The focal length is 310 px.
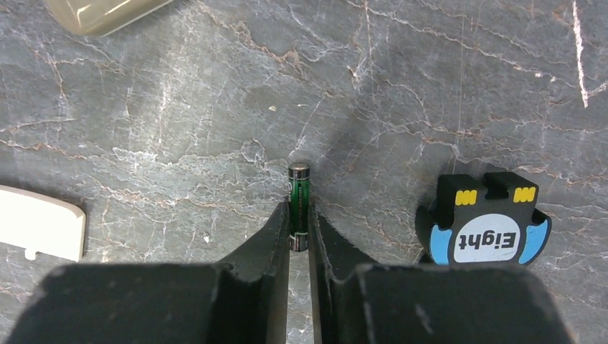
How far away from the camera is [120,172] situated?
0.482 ft

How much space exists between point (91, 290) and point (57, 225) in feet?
0.504

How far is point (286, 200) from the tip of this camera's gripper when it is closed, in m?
0.007

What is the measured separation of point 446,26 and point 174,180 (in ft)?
0.451

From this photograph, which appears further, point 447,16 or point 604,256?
point 604,256

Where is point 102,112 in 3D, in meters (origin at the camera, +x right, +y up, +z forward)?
(-0.089, 0.027, 0.137)

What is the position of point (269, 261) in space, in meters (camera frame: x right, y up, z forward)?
(-0.008, -0.023, 0.079)

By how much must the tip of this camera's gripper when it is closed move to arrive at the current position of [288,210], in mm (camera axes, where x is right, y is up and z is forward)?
(-4, 1, -15)

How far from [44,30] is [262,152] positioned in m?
0.102

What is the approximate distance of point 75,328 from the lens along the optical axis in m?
0.030

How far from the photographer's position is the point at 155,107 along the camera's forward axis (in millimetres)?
137

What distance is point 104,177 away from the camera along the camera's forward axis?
14.8 cm

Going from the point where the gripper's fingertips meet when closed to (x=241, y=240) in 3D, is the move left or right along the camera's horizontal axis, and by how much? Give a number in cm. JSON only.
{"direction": "left", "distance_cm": 2.9}

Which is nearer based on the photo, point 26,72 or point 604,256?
point 26,72

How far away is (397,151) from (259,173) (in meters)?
0.065

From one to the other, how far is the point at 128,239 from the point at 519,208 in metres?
0.186

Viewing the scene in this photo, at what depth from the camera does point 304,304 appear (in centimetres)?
17.3

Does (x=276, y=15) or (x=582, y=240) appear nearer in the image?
(x=276, y=15)

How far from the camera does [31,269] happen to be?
0.166 metres

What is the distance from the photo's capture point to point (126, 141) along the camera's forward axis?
0.142 meters

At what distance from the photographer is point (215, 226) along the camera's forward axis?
0.157 metres

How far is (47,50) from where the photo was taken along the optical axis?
129mm

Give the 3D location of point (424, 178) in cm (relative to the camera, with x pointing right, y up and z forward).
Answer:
(5.8, -0.2, 14.7)

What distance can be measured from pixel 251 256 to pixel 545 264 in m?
0.167

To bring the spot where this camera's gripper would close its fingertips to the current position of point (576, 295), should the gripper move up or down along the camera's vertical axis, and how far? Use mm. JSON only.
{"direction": "down", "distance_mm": 51}
